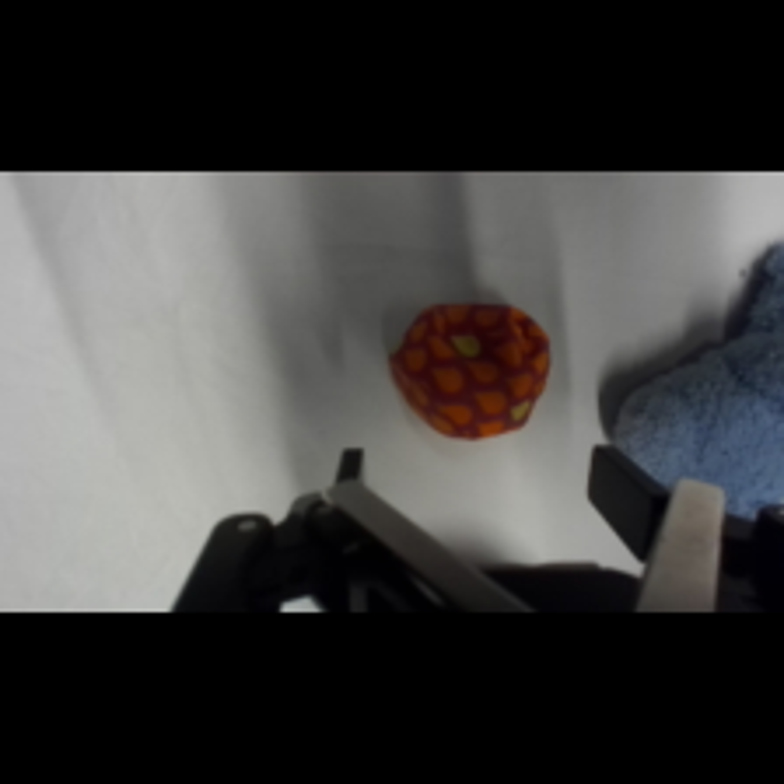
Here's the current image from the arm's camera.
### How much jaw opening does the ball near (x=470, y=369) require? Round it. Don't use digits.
Seven centimetres.

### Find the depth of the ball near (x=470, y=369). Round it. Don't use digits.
Seventeen centimetres.

